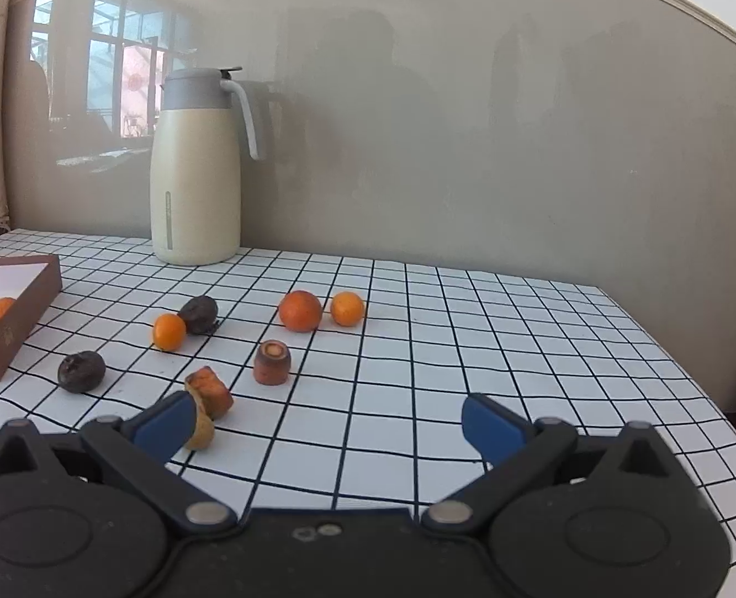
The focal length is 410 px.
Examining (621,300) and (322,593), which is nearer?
(322,593)

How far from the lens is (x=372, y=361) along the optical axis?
36.5cm

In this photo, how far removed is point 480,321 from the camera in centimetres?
46.6

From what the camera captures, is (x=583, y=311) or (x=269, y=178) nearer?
(x=583, y=311)

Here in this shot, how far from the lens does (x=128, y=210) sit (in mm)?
644

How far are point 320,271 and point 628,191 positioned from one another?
1.712 ft

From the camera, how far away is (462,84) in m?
0.541

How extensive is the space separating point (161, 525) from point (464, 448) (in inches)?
9.90

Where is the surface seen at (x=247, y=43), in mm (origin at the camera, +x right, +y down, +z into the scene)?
(-179, -400, 533)

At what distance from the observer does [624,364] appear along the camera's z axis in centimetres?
39.2

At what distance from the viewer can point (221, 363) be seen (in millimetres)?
334

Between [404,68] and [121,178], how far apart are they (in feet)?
1.706

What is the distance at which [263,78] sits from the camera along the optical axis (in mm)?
554

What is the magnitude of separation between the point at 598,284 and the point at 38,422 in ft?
2.529

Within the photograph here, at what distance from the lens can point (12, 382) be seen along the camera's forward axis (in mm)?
247

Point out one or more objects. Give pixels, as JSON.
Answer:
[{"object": "small yellowish fruit", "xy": [201, 430]}]

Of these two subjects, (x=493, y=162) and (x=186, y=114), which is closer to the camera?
(x=186, y=114)

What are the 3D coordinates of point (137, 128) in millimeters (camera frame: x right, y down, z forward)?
(-393, -298, 590)
